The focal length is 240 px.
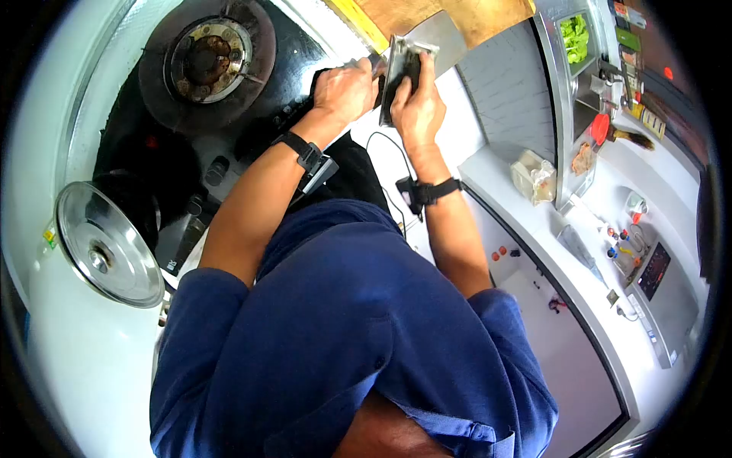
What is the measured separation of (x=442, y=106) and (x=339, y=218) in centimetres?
27.7

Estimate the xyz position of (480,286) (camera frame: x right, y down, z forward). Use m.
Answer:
(0.187, 0.096, 0.319)

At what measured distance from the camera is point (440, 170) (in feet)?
1.188

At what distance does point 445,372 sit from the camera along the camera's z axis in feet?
0.529

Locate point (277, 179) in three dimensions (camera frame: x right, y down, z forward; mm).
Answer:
(-103, -57, 280)

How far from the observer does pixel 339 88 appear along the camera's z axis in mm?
315

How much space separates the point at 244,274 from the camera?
0.235 meters

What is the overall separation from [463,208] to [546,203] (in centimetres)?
114.7

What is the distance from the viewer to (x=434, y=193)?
1.186 ft

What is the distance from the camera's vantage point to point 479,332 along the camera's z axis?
19.9 centimetres

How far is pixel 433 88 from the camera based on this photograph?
0.312 metres

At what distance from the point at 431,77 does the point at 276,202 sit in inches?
11.68

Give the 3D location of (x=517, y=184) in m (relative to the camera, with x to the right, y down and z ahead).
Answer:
(0.922, -0.236, 1.131)

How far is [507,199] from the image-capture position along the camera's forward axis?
129.2 centimetres

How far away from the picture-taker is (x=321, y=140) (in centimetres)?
31.6
